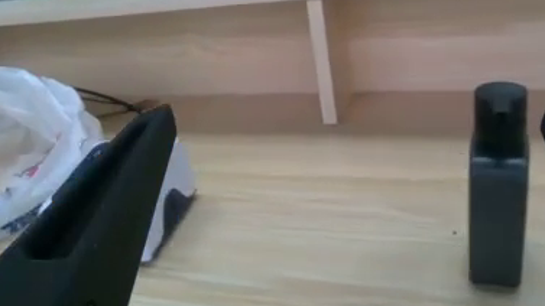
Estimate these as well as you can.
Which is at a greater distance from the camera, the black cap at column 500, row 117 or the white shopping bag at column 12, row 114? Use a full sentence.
Of the two, the black cap at column 500, row 117 and the white shopping bag at column 12, row 114, the farther is the white shopping bag.
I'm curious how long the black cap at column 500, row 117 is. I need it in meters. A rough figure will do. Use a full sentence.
Along its longest axis, the black cap at column 500, row 117 measures 0.04 meters.
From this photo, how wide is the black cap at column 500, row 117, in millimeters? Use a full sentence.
For the black cap at column 500, row 117, the width is 29 millimeters.
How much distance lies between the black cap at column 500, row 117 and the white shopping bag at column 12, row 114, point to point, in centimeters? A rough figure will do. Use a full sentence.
The white shopping bag at column 12, row 114 lies at a distance from the black cap at column 500, row 117 of about 60 centimeters.
